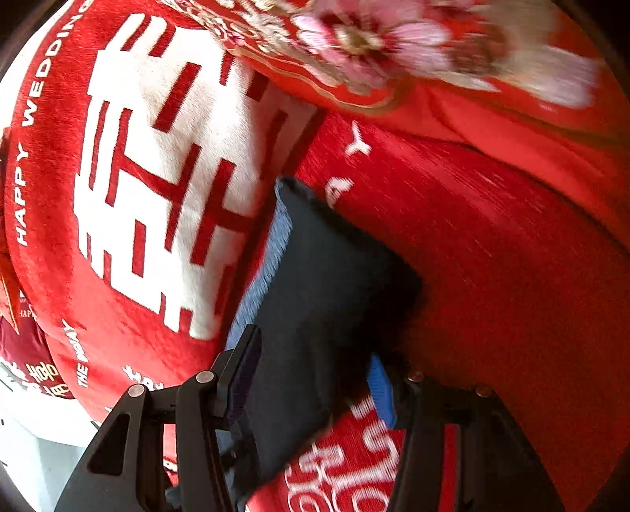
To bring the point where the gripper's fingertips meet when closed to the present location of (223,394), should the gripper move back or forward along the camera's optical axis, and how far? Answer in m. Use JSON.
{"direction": "back", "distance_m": 0.060}

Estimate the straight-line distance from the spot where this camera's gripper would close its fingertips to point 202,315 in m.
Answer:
0.215

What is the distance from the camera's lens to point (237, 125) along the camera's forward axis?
0.624ft

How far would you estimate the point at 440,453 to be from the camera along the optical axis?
42mm

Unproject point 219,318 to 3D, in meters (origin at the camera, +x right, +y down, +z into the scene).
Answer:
(-0.123, 0.063, 0.300)

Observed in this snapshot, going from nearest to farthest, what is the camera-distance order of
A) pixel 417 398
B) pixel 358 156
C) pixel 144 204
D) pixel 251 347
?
pixel 417 398, pixel 251 347, pixel 358 156, pixel 144 204

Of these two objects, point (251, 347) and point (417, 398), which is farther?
point (251, 347)

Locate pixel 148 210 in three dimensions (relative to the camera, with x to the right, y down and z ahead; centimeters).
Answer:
(-17.4, -6.3, 21.0)

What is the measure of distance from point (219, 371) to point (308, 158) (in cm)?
20.5

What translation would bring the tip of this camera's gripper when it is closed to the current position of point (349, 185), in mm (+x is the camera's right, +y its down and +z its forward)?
(24, -93, 25)

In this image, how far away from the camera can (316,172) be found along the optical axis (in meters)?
0.200

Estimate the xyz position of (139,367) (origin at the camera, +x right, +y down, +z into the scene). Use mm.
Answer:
(-341, 191, 360)

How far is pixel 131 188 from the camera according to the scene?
19.6 centimetres

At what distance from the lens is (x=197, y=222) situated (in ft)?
0.744

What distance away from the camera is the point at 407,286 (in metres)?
0.100

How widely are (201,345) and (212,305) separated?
8.1 centimetres

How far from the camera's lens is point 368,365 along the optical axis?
0.334 ft

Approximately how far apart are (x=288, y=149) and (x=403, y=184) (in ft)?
0.518

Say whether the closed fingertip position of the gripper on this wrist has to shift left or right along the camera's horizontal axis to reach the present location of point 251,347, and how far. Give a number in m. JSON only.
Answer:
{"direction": "left", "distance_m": 0.027}

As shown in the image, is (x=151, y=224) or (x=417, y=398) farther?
(x=151, y=224)

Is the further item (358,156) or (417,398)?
(358,156)

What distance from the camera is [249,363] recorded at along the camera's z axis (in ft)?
0.302

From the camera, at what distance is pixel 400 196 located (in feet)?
0.383

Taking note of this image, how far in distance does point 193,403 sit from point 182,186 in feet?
0.695

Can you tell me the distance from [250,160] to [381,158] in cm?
13.9

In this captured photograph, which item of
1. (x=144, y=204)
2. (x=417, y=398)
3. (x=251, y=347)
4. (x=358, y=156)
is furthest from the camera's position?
(x=144, y=204)

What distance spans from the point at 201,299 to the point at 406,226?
0.250 m
